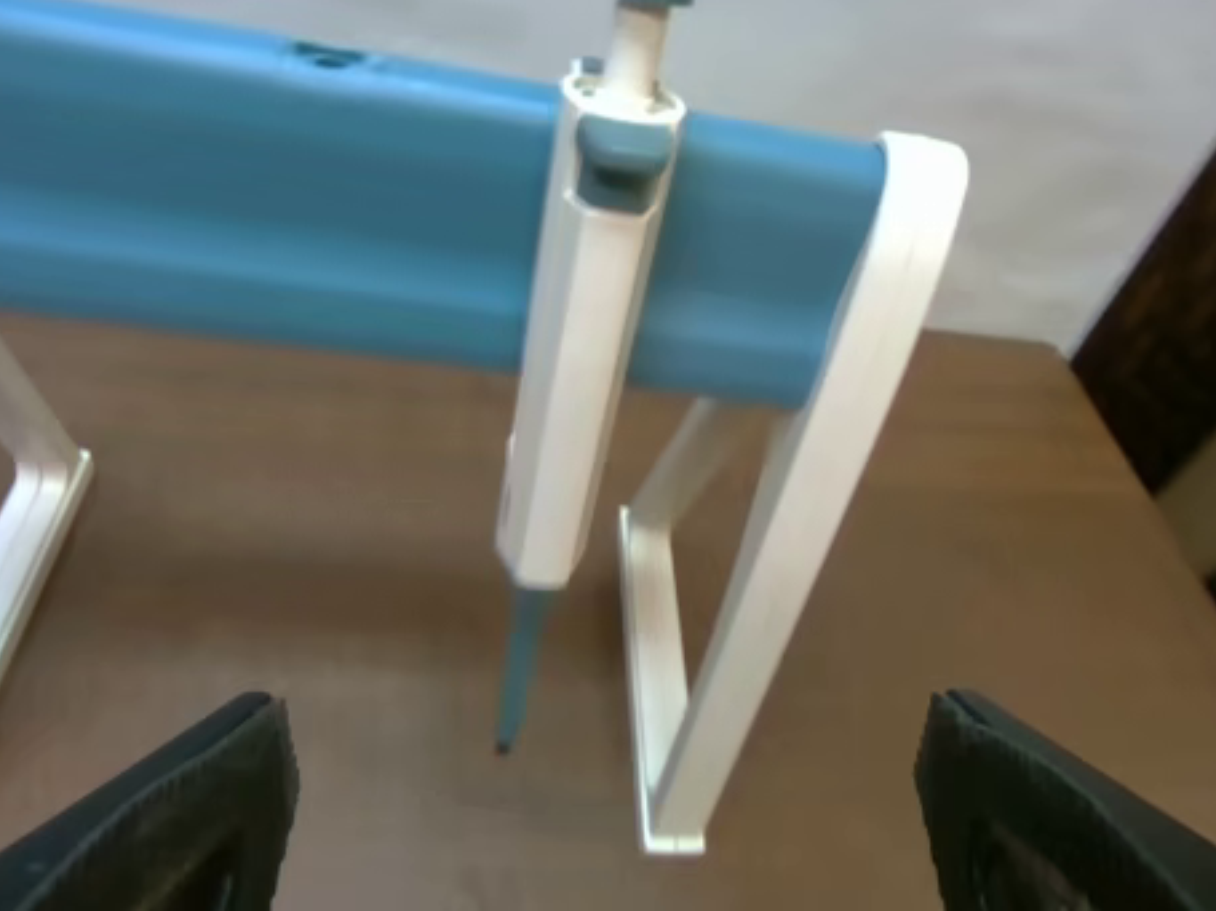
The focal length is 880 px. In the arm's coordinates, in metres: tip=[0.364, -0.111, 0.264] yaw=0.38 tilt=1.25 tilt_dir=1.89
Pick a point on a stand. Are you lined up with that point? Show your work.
Stand: at (161, 193)
Going straight down, the gripper lands: below the picture
Error right in the picture ≈ -0.098 m
Error up in the picture ≈ 0.125 m
Picture right, in the arm's axes = (cos(yaw), sin(yaw)) = (cos(0.38), sin(0.38)) = (0.929, 0.371)
Picture up, in the arm's axes = (-sin(yaw), cos(yaw)) = (-0.371, 0.929)
Move = error right · picture right + error up · picture up = -0.098 · (0.929, 0.371) + 0.125 · (-0.371, 0.929) = (-0.137, 0.080) m
Goal = tip + move = (0.364, -0.111) + (-0.137, 0.080) = (0.227, -0.031) m
Length of the move = √((-0.137)² + 0.080²) = 0.159 m
Lined up (within 0.02 m)? 0.159 ≥ 0.02, so no
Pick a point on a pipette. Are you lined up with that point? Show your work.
Pipette: at (573, 351)
Going straight down, the gripper lands: below the picture
Error right in the picture ≈ -0.001 m
Error up in the picture ≈ 0.107 m
Picture right, in the arm's axes = (cos(yaw), sin(yaw)) = (cos(0.38), sin(0.38)) = (0.929, 0.371)
Picture up, in the arm's axes = (-sin(yaw), cos(yaw)) = (-0.371, 0.929)
Move = error right · picture right + error up · picture up = -0.001 · (0.929, 0.371) + 0.107 · (-0.371, 0.929) = (-0.041, 0.099) m
Goal = tip + move = (0.364, -0.111) + (-0.041, 0.099) = (0.323, -0.012) m
Length of the move = √((-0.041)² + 0.099²) = 0.107 m
Lined up (within 0.02 m)? 0.107 ≥ 0.02, so no
